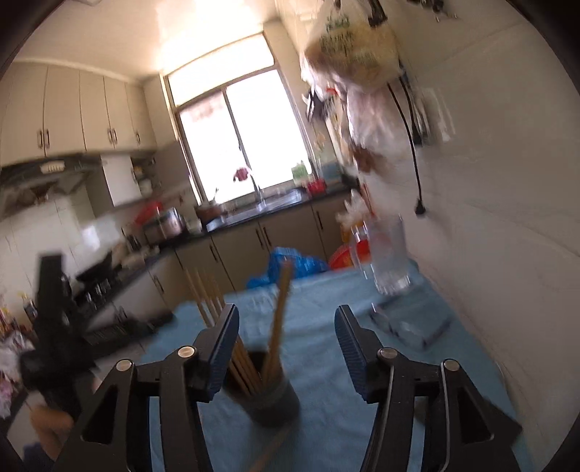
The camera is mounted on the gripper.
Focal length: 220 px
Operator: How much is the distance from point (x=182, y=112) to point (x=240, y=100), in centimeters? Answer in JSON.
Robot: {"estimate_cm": 63.0}
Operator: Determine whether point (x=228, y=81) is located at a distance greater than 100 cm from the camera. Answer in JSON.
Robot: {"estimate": true}
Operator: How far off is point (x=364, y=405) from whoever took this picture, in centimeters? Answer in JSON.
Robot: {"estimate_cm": 22.9}
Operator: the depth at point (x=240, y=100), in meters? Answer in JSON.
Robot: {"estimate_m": 1.722}
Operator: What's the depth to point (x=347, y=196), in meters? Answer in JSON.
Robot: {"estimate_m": 1.373}
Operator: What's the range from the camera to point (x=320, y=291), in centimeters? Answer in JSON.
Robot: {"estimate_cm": 53.3}
